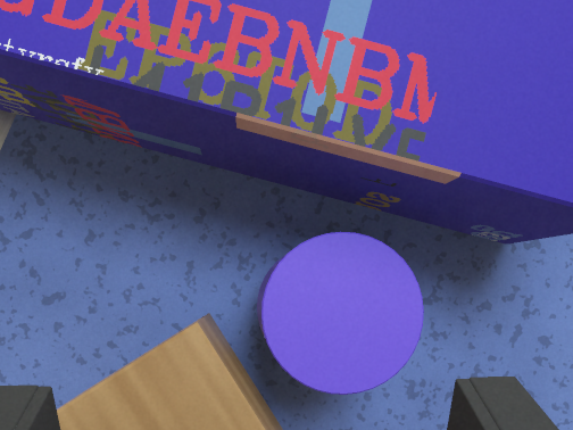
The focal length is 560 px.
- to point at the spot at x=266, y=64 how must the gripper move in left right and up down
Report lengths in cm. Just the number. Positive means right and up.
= [+0.3, +5.4]
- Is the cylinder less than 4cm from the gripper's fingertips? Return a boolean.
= False
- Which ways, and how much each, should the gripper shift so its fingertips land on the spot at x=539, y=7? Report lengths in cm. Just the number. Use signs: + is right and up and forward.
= [+6.4, +6.6, +6.0]
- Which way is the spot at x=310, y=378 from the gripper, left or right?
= right
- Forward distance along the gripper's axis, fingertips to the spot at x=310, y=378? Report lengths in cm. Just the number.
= 3.9
